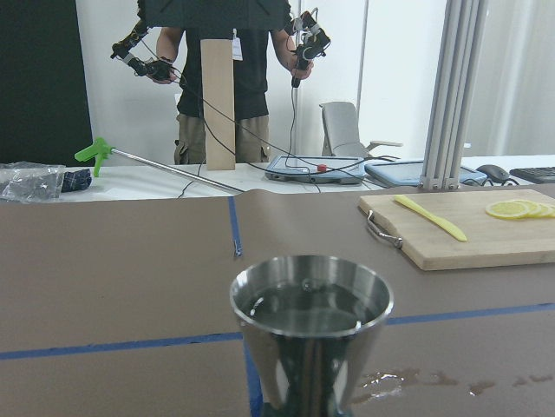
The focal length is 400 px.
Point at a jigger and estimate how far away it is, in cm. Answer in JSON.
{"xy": [310, 312], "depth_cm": 18.3}
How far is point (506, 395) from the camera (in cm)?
29.7
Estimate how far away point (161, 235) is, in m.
0.567
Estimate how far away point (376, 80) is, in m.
2.639
